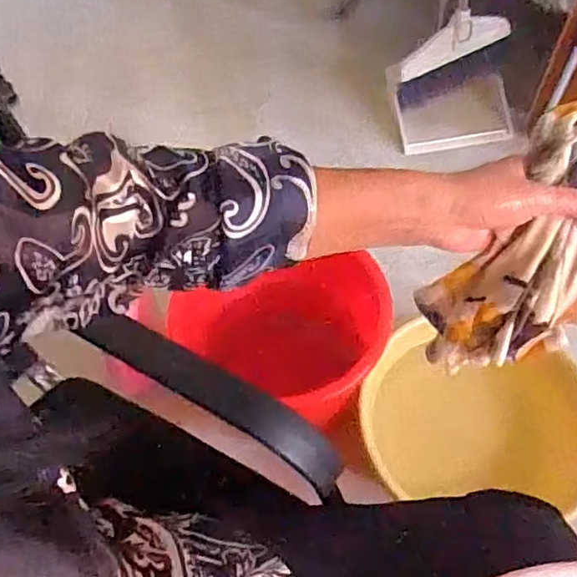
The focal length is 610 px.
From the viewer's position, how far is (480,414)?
101.1cm

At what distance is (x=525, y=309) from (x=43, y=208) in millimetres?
375

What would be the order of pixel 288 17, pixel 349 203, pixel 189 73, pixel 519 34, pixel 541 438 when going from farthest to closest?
pixel 189 73 > pixel 288 17 > pixel 519 34 > pixel 541 438 > pixel 349 203

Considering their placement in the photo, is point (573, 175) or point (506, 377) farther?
point (506, 377)

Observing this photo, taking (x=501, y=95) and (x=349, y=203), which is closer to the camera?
(x=349, y=203)

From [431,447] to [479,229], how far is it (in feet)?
2.136

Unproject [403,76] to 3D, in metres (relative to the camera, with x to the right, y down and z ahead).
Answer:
(0.267, -0.491, 1.402)

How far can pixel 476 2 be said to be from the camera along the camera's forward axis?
1400mm

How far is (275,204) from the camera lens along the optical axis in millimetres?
411

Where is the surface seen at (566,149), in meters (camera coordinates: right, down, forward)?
(0.216, -0.108, 0.468)

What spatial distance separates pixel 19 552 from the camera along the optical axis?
221 millimetres

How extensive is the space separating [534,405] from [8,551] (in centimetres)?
90.4

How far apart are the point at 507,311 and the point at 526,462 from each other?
562 mm

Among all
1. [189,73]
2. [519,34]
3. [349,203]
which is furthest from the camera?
[189,73]

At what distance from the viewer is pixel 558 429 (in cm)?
94.8

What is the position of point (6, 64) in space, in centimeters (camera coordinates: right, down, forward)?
(-98.5, -78.3, 216.4)

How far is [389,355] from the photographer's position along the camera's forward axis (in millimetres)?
1061

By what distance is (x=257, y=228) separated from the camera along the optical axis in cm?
41.3

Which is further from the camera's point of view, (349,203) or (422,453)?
(422,453)

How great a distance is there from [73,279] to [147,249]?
7.3 centimetres

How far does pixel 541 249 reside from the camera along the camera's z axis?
0.482m

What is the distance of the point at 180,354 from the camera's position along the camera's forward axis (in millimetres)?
534

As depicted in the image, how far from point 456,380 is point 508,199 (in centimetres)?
62.8
